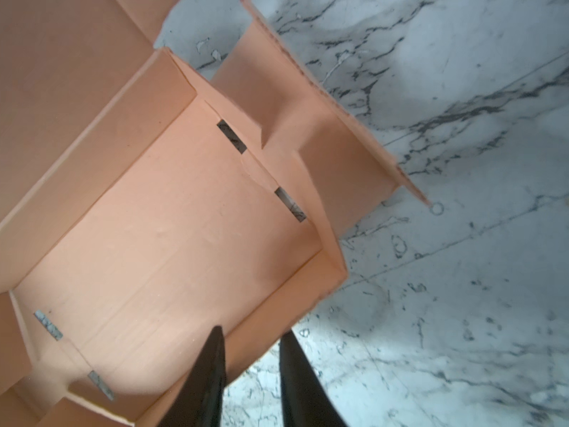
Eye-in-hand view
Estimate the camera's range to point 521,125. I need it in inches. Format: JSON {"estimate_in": 4.6}
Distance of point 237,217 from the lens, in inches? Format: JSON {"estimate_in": 5.1}
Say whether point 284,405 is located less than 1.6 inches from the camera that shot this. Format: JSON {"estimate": false}
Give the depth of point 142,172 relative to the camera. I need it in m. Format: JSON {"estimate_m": 0.128}
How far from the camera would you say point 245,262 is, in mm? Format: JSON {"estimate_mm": 131}
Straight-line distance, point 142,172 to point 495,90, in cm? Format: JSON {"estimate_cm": 17.6}
